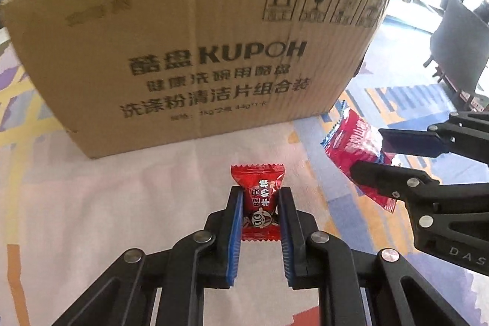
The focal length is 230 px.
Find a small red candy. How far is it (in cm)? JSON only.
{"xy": [259, 180], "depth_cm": 11.6}
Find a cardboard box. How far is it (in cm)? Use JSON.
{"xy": [155, 34], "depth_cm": 9.4}
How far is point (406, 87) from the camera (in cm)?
28.2
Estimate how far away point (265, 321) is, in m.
0.118
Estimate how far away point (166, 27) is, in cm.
9.3
